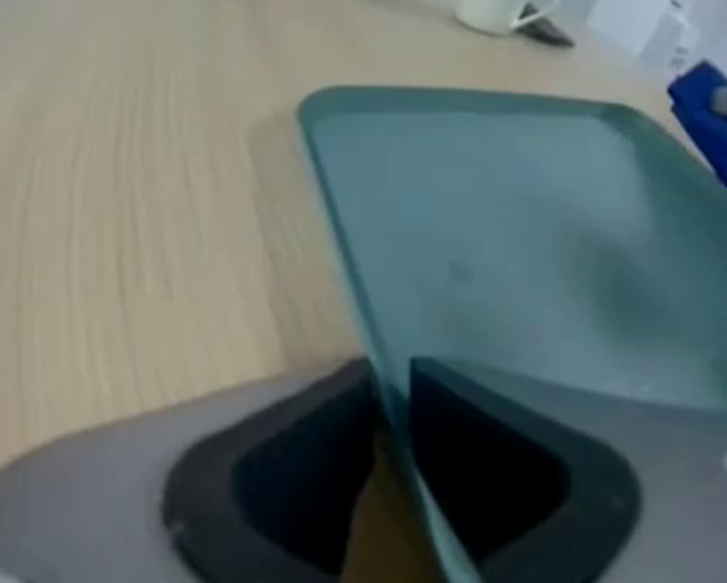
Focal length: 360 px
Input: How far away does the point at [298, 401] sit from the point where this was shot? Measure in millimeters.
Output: 92mm.
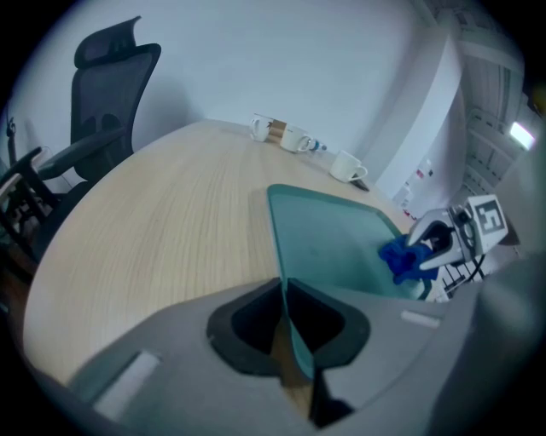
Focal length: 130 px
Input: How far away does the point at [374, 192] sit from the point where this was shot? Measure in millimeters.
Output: 507mm.
